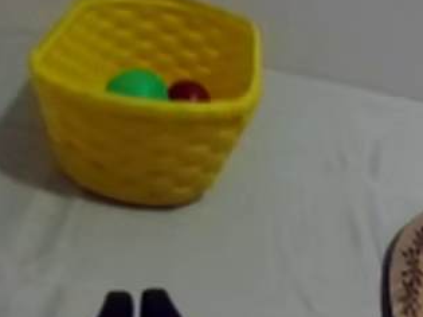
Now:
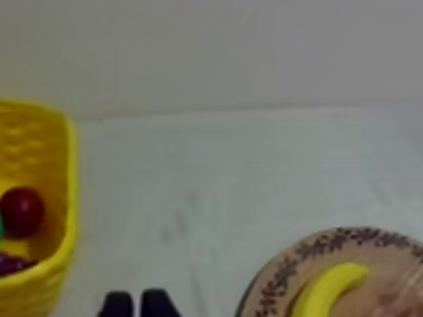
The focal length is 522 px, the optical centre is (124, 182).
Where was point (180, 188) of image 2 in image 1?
[342, 137]
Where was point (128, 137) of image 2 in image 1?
[296, 90]
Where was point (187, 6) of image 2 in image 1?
out of view
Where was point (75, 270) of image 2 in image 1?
[230, 172]
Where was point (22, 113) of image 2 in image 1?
[211, 18]
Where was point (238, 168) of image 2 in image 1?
[398, 138]
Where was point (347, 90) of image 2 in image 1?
out of view
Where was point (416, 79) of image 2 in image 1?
out of view
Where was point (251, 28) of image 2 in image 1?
out of view
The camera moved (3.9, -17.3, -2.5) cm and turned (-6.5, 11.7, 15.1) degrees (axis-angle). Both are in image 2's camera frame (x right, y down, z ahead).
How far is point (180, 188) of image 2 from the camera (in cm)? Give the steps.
Match in image 1: (342, 137)
Lens distortion: too large to triangulate
Depth by eye ~ 61.3 cm
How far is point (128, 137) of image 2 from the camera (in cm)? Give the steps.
Match in image 1: (296, 90)
Lens distortion: too large to triangulate
Depth by eye ~ 68.3 cm
